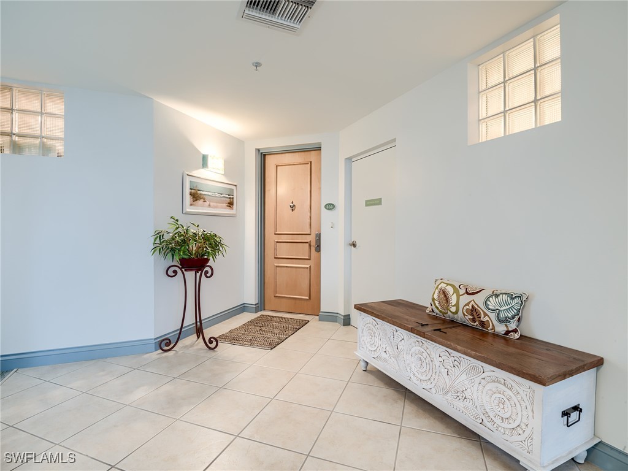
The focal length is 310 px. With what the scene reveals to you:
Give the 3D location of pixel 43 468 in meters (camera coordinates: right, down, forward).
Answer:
(-1.31, 1.13, 1.50)

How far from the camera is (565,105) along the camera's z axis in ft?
5.46

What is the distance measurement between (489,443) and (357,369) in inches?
42.6

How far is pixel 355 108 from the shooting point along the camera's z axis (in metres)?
3.21

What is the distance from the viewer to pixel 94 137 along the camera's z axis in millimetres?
2779

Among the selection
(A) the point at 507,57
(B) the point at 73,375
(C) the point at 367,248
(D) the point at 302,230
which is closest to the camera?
(A) the point at 507,57

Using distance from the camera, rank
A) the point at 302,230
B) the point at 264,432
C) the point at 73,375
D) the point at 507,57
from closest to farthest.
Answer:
the point at 264,432, the point at 507,57, the point at 73,375, the point at 302,230

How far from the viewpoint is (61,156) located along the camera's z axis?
2719 mm

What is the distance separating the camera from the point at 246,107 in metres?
3.15

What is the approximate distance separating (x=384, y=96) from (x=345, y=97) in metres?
0.36

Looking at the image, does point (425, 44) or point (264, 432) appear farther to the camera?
point (425, 44)

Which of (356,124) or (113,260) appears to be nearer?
(113,260)

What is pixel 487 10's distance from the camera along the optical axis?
5.82ft

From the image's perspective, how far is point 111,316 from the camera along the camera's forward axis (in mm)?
2834

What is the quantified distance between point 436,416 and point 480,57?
2.43 metres

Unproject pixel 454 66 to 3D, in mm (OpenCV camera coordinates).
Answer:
(1061, -1279, 2338)

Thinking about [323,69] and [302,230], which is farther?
[302,230]

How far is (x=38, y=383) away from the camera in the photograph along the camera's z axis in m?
2.33

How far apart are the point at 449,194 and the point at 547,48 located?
3.37ft

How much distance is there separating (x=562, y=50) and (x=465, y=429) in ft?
7.22

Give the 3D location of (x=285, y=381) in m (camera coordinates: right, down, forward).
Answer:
(-0.22, 1.13, 2.39)

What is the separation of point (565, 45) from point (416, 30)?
2.66 ft

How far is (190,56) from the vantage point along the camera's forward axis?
2.24 meters
